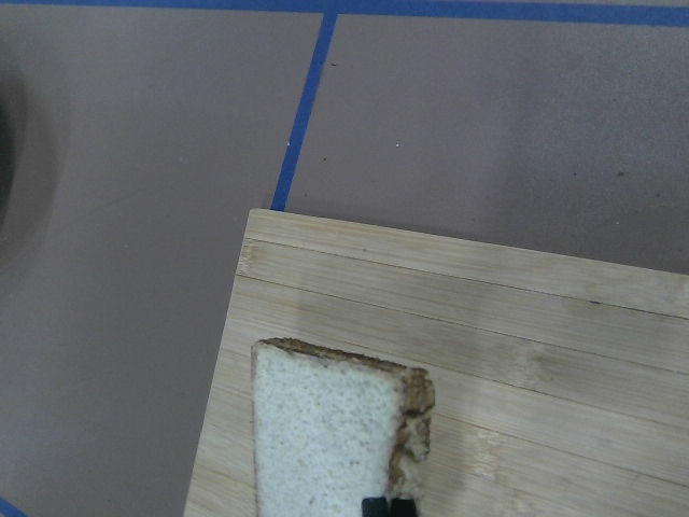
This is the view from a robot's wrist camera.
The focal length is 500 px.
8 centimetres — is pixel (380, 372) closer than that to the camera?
No.
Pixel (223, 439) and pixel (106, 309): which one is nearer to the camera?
pixel (223, 439)
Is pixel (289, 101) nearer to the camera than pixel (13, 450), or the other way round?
pixel (289, 101)
